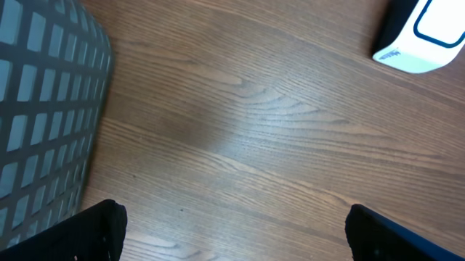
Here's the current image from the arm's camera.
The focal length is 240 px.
> How far does the grey basket @ (57, 55) sit to either side of the jaws?
It's 141 mm to the left.
> State the up/down offset of the grey basket @ (57, 55) from the gripper's pointing line in the tool frame.
44 mm up relative to the gripper axis.
> Along the gripper's forward direction, how far do the fingertips have left to the grey basket @ (57, 55)?
Around 124 mm to go.
